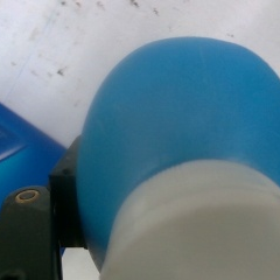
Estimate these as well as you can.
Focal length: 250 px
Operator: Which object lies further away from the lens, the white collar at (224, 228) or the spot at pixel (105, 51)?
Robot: spot at pixel (105, 51)
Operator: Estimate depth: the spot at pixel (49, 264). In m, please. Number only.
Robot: 0.062
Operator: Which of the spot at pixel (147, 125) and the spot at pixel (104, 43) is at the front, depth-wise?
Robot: spot at pixel (147, 125)
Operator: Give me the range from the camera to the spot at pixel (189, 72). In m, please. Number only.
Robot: 0.084
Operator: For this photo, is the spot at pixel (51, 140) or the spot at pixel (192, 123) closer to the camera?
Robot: spot at pixel (192, 123)
